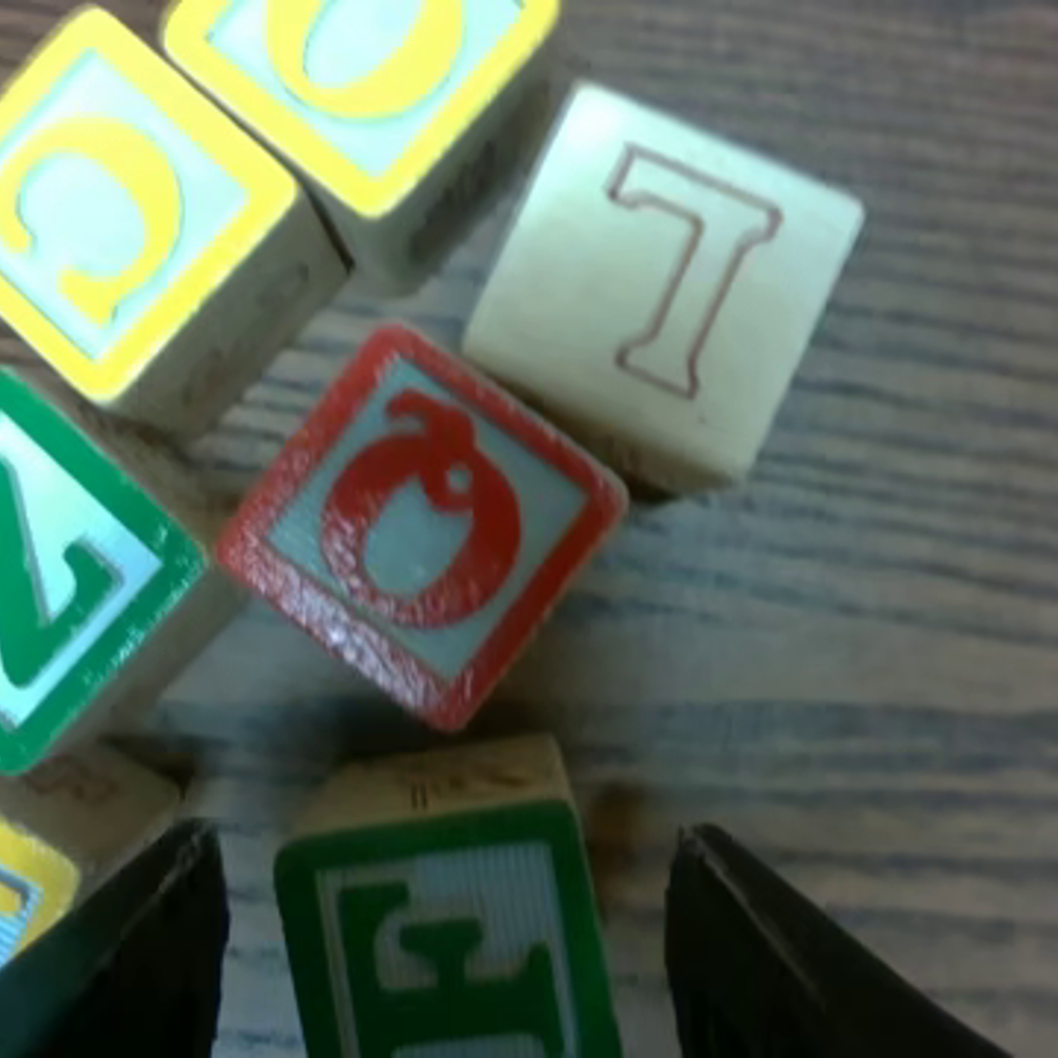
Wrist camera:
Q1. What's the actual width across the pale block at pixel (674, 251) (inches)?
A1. approximately 1.1 inches

